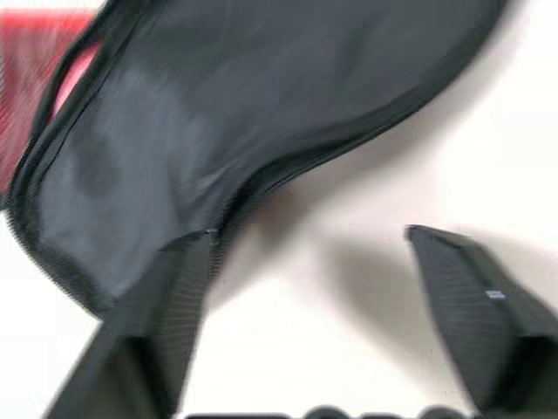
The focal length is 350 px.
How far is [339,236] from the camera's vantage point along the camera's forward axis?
0.142 metres

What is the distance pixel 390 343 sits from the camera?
0.128m

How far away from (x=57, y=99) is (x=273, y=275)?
15.4 centimetres

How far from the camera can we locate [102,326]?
0.203 feet

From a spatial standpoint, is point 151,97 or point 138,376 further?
point 151,97

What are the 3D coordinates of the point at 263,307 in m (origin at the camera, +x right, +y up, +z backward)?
(-0.004, -0.041, -0.145)

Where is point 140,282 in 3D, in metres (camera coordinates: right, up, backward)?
(-0.028, -0.015, -0.071)

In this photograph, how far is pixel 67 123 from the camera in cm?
18.3

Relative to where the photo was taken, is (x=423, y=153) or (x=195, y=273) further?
(x=423, y=153)

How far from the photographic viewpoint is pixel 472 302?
0.235 ft

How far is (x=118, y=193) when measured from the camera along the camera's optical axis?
0.553ft

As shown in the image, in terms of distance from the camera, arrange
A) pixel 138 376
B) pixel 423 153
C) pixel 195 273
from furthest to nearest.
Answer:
1. pixel 423 153
2. pixel 195 273
3. pixel 138 376

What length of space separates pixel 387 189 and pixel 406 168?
12mm

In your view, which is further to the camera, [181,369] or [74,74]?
[74,74]

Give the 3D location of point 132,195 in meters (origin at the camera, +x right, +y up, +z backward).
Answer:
(-0.068, 0.007, -0.165)

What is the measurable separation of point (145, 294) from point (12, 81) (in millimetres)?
216

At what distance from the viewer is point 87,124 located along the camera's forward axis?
0.182 metres

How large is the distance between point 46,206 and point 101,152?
41mm

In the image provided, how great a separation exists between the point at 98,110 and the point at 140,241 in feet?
0.260

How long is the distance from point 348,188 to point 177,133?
82 mm

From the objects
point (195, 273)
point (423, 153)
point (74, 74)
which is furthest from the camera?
point (74, 74)

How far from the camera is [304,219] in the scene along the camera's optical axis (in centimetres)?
14.7

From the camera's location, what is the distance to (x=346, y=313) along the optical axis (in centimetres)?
13.6
